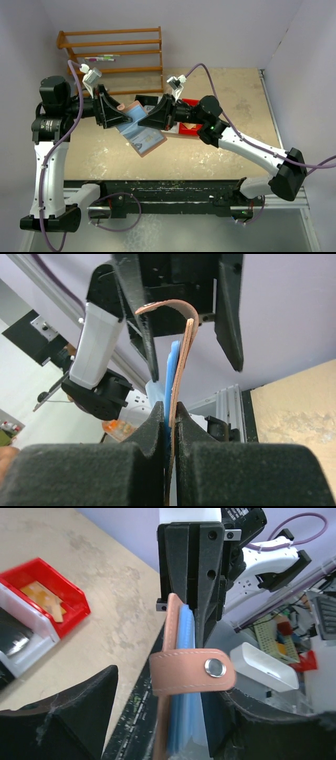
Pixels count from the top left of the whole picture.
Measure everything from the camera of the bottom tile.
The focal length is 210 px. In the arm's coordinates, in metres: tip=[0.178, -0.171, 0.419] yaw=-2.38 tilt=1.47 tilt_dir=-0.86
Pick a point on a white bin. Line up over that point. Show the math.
White bin: at (31, 649)
Spot straight below the gripper: (159, 670)
Gap right in the image ~ -0.135 m
Gap up in the image ~ 0.164 m
Image right, in the arm's axes = (cos(yaw), sin(yaw)) = (cos(-2.38), sin(-2.38)) = (-0.724, -0.690)
Image up, in the arm's axes = (-sin(yaw), cos(yaw)) = (0.690, -0.724)
Move = gap right * image right + gap up * image up = -0.135 * (-0.724, -0.690) + 0.164 * (0.690, -0.724) = (0.211, -0.026) m
New position = tip + move = (0.178, -0.171) + (0.211, -0.026) = (0.389, -0.197) m
Length of the move = sqrt(0.211**2 + (-0.026)**2) = 0.213 m
Already lined up (within 0.02 m)? 0.213 >= 0.02, so no
